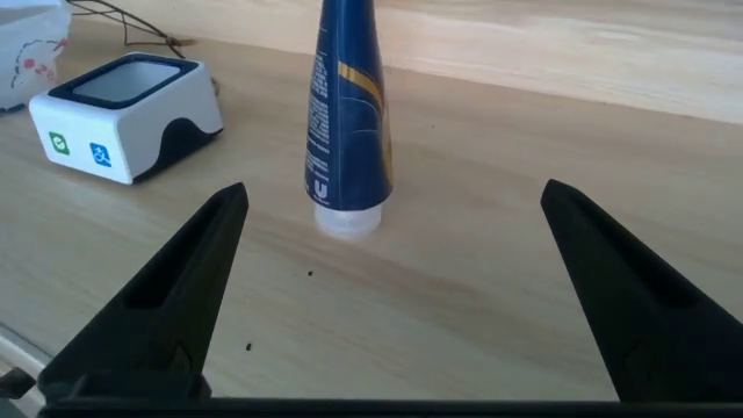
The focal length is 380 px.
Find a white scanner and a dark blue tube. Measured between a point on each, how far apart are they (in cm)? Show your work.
White scanner: at (122, 116), depth ≈ 27.4 cm
Dark blue tube: at (346, 116), depth ≈ 19.9 cm
Difference across the image ≈ 17.0 cm
Depth difference = 27.4 - 19.9 = 7.5 cm
Straight-line distance = sqrt(difference across the image^2 + depth difference^2) = sqrt(17.0^2 + 7.5^2) = 18.6 cm
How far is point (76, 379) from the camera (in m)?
0.060
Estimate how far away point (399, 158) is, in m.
0.340
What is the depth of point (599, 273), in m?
0.092
